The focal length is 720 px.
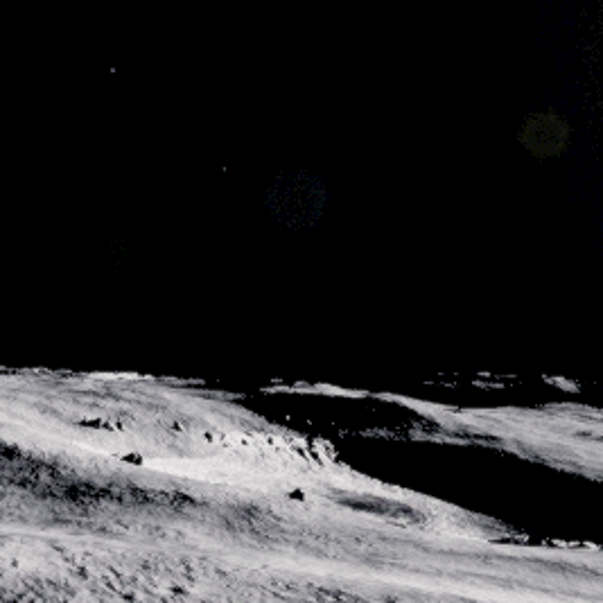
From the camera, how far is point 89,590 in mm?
45081

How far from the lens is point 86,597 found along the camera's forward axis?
1731 inches

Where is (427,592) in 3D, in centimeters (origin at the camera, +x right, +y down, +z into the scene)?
(951, 1940, 5305)

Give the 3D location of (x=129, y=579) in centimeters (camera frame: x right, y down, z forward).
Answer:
(-878, 1526, 4790)

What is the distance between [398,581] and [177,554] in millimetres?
16447

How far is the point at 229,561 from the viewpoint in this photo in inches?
2332

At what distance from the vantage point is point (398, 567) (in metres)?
71.4

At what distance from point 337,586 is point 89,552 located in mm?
16257

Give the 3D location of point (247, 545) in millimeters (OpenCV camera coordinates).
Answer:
(-3890, 23746, 81419)

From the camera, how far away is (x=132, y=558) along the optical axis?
53.5 meters

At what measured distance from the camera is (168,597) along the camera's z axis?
44899mm

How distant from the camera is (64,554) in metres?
52.4

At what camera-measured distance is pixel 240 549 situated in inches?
3066

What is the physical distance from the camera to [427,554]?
8182cm

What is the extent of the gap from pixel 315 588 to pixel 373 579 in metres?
10.5
